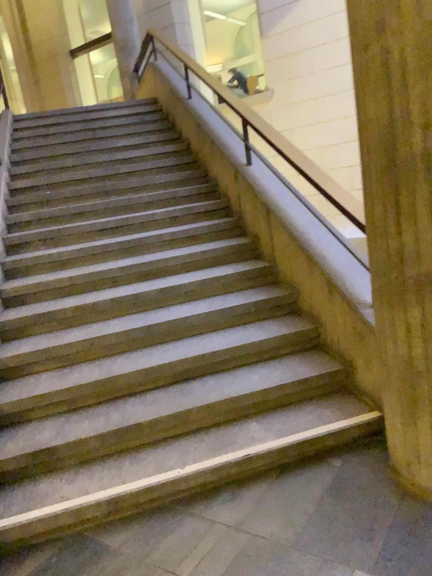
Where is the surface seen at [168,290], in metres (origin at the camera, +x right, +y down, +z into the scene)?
(-0.34, 0.06, 3.47)

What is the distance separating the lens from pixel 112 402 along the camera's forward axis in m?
2.72

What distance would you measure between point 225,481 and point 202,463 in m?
0.15

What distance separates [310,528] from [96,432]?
1.13 m

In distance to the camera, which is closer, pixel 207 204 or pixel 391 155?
pixel 391 155

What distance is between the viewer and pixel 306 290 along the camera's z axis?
309cm

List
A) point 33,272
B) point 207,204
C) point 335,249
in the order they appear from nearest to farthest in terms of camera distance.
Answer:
1. point 335,249
2. point 33,272
3. point 207,204

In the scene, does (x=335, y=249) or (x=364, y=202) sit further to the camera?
(x=335, y=249)

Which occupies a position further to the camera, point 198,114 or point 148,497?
point 198,114

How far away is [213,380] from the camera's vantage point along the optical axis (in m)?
2.81

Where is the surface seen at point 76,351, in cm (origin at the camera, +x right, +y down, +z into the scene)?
(-88, 44, 303)

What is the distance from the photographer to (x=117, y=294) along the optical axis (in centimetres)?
342

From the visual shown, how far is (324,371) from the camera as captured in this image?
2.76 meters

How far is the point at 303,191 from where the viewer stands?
2.98m

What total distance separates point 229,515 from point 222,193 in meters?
2.93

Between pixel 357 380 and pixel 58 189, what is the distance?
3456mm

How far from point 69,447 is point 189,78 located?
3787mm

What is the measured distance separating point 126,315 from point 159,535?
5.03 feet

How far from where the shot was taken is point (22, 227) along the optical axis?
4.19 metres

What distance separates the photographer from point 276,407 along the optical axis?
2658 mm

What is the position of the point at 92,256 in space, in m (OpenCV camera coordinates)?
(-0.98, -0.20, 3.82)

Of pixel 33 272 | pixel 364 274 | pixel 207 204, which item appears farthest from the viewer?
pixel 207 204

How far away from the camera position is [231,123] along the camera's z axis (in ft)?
13.5
